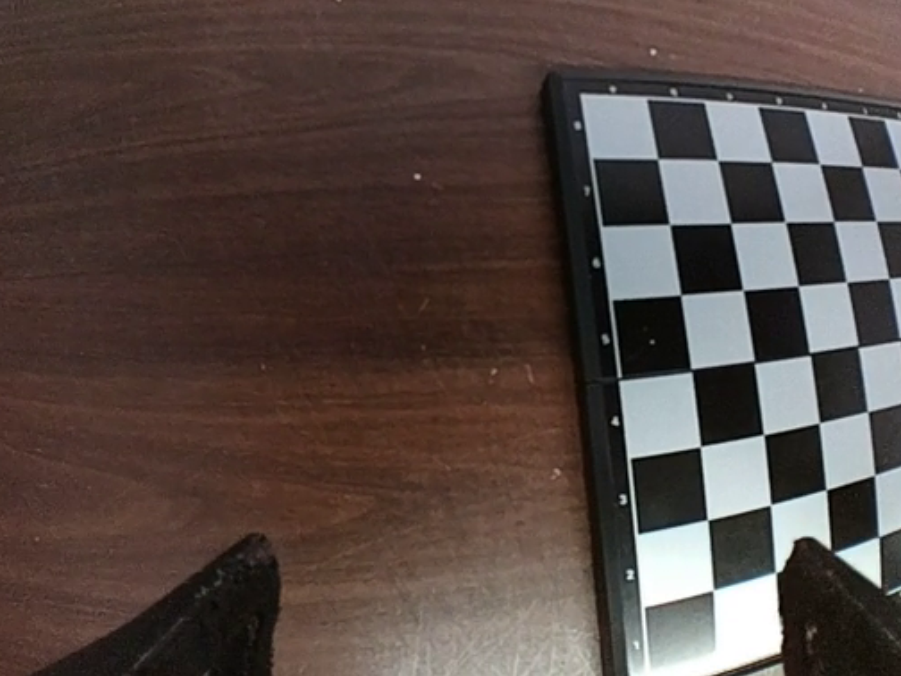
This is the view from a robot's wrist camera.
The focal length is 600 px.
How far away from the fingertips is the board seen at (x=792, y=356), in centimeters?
20.1cm
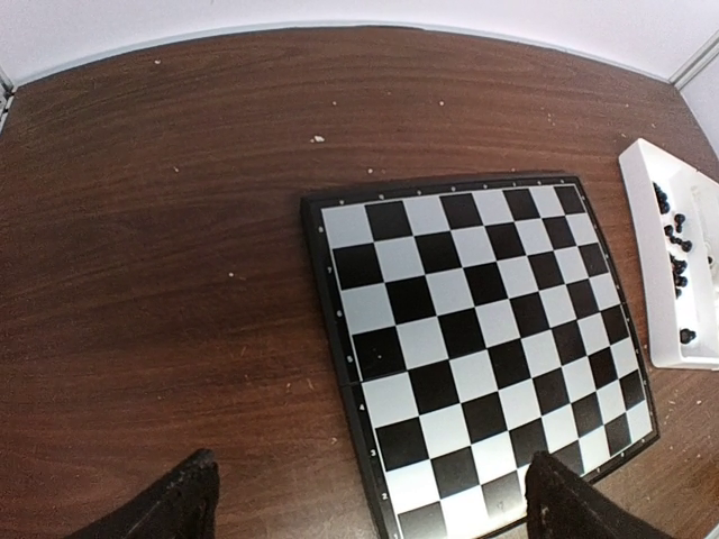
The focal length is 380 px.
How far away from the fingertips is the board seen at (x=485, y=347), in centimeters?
19.3cm
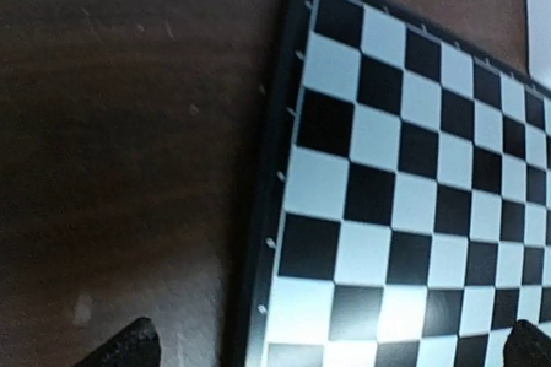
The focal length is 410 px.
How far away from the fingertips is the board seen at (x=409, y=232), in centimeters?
13.9cm
